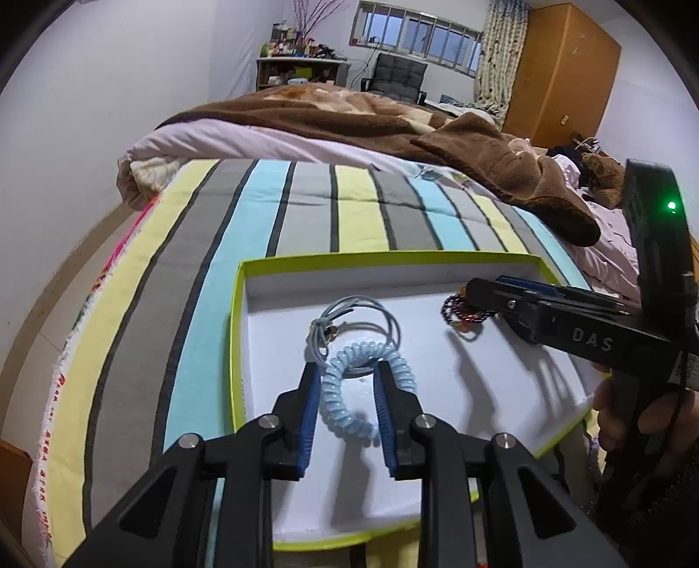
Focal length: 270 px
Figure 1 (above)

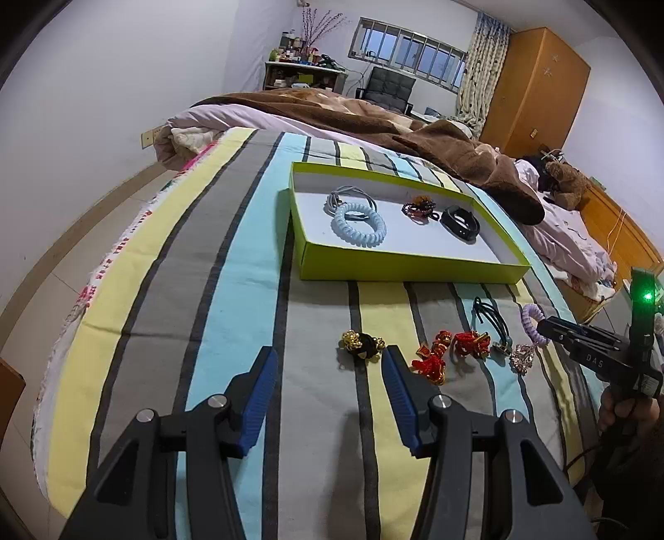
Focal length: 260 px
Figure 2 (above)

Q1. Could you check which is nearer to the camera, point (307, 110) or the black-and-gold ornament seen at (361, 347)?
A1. The black-and-gold ornament seen at (361, 347) is nearer the lens.

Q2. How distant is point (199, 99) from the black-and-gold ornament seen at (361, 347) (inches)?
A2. Close to 72.5 inches.

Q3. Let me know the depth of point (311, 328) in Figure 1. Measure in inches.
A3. It's 6.1 inches away.

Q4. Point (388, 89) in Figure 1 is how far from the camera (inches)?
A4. Somewhere near 70.3 inches.

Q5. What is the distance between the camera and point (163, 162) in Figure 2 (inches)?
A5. Maybe 22.7 inches.

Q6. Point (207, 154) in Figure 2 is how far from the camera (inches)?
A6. Point (207, 154) in Figure 2 sits about 12.0 inches away.

